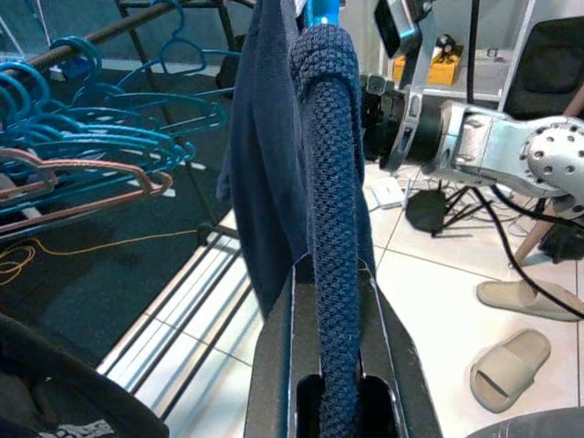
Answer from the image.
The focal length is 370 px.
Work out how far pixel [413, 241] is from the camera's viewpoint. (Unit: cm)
Roughly 121.5 cm.
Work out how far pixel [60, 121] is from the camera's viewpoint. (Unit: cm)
Roughly 38.2 cm.
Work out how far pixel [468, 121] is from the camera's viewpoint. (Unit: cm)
Roughly 27.4 cm.
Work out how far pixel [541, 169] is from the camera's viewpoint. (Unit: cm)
Roughly 25.9 cm.
